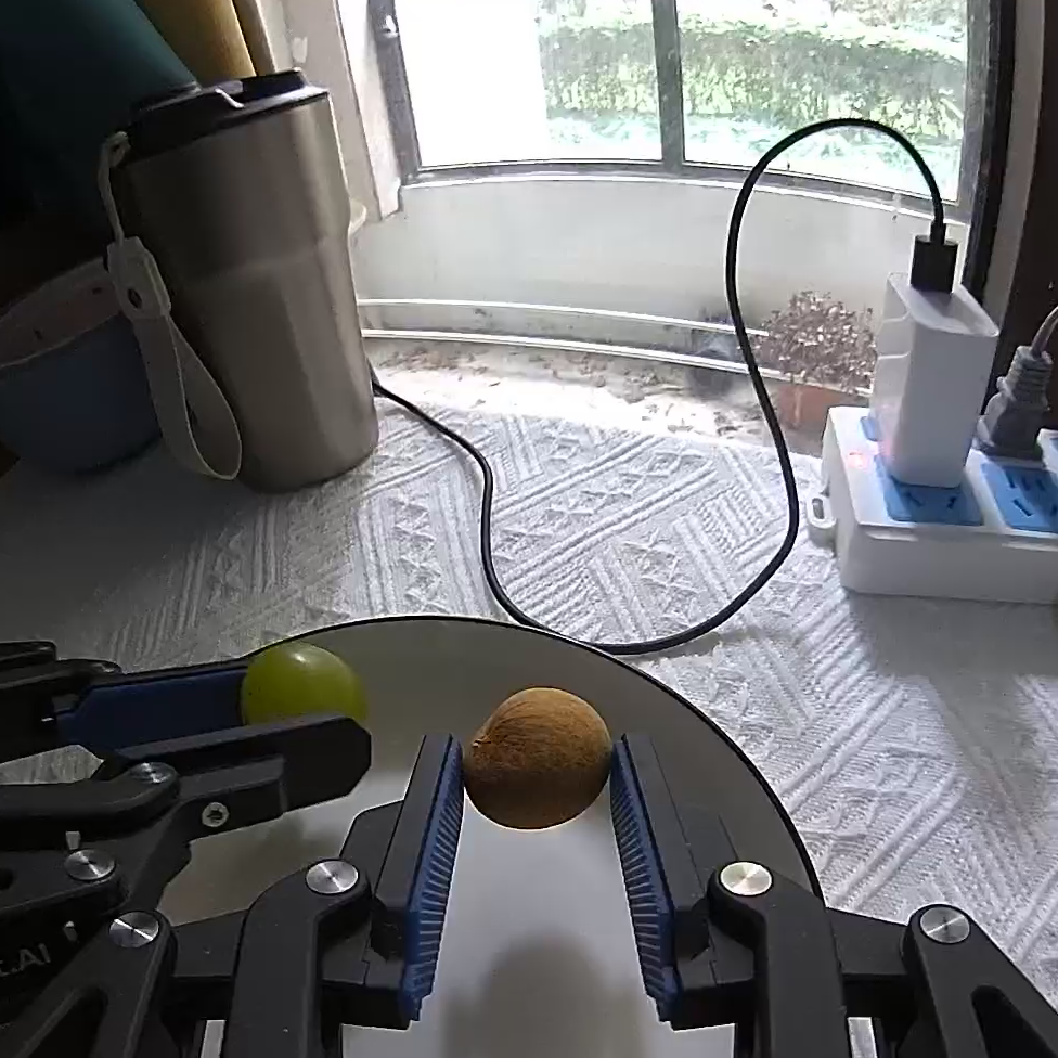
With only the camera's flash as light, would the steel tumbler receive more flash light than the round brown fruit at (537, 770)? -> no
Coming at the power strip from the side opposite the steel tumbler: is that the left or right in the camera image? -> right
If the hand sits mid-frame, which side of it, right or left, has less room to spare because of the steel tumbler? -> left
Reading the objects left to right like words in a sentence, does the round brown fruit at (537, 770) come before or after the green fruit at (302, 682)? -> after
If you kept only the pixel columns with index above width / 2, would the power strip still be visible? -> yes
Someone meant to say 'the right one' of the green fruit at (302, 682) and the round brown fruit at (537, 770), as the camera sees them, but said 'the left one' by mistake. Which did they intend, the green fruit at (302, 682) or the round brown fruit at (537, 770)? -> the round brown fruit
